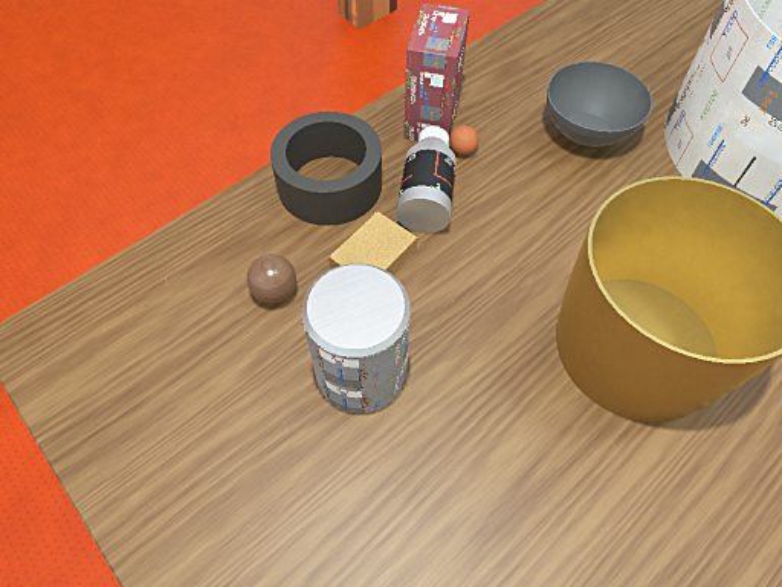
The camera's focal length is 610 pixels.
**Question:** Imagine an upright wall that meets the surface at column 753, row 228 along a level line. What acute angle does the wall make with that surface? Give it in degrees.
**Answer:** 1 deg

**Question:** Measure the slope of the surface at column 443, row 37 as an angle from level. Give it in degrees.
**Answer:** 0 deg

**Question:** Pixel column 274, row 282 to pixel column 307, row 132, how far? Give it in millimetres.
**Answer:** 174 millimetres

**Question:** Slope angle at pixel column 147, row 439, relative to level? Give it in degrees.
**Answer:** 0 deg

